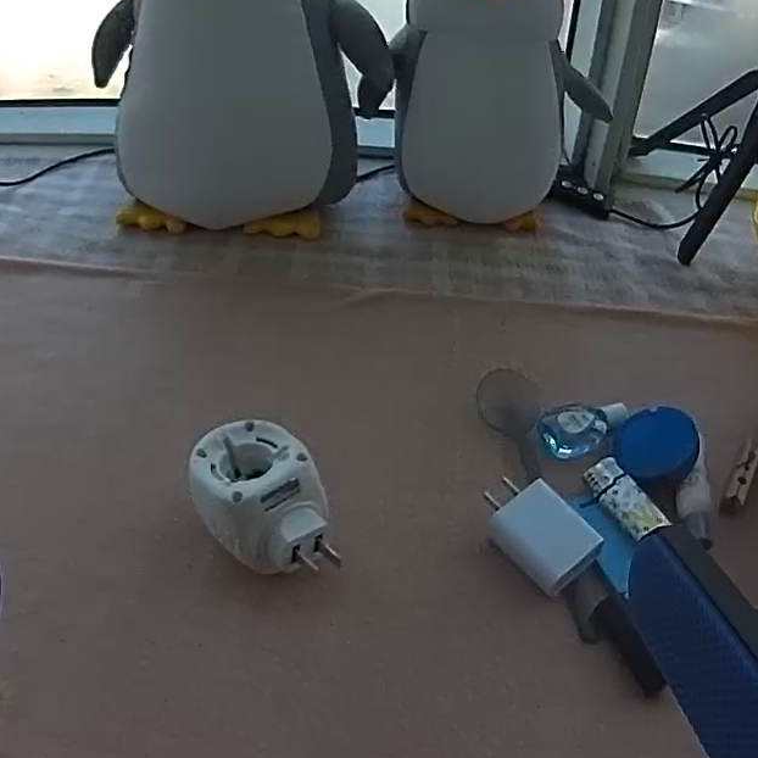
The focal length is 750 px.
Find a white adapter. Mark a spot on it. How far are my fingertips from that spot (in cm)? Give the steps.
Where the fingertips would meet: at (315, 507), depth ≈ 13.1 cm
White adapter: at (252, 479), depth ≈ 31.9 cm
Forward = object depth − fingertip depth = 31.9 − 13.1 = 18.8 cm
Right of the fingertips ≈ -2.7 cm
Down from the fingertips ≈ 3.7 cm
Distance = √(forward² + right² + down²) = √(18.8² + (-2.7)² + 3.7²) = 19.3 cm
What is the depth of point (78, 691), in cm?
28.4
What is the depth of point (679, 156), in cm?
60.7
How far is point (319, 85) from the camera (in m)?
0.492
